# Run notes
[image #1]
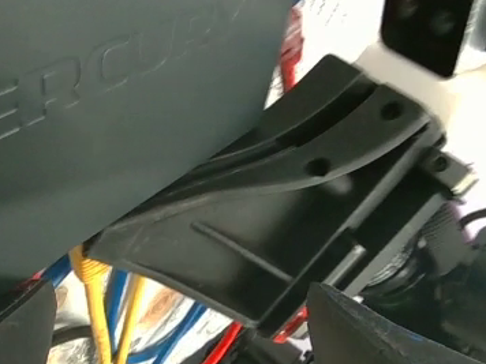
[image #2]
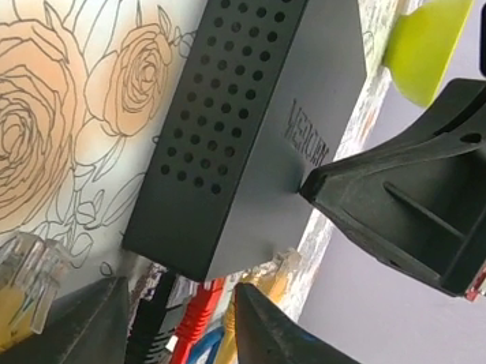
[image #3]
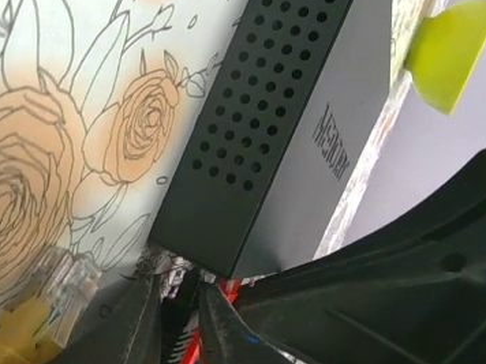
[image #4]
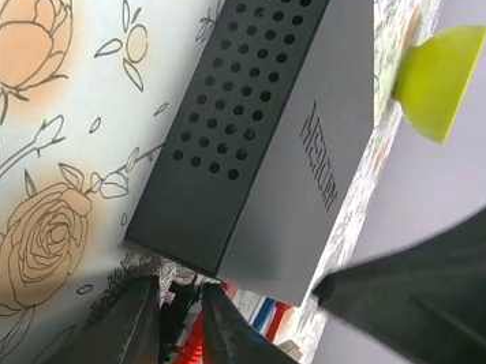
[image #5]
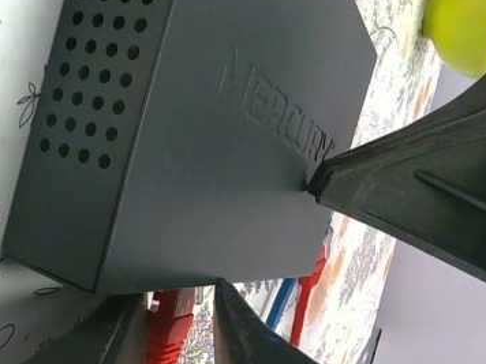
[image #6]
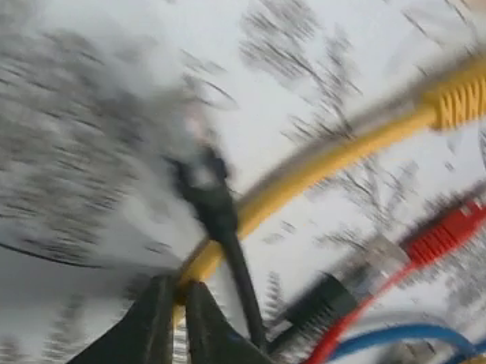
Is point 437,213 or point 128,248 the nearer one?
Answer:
point 128,248
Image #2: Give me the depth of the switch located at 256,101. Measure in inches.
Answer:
about 5.4 in
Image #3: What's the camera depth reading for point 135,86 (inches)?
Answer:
about 4.2 in
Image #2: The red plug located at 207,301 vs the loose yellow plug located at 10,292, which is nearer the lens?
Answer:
the loose yellow plug
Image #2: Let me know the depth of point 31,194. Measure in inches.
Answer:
about 3.9 in
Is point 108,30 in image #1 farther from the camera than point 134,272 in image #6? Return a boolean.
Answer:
false
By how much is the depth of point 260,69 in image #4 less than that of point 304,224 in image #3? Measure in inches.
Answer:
2.7 in
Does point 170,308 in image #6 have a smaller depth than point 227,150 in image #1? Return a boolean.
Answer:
true
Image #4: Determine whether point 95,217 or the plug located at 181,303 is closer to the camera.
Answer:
point 95,217
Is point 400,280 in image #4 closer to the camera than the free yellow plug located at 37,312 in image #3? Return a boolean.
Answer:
false
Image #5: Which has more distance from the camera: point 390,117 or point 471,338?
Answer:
point 471,338
